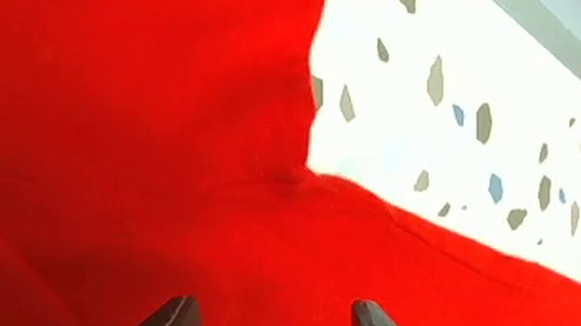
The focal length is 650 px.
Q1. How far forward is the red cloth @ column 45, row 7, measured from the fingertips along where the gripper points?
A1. 5.8 centimeters or so.

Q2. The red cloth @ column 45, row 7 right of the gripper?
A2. nope

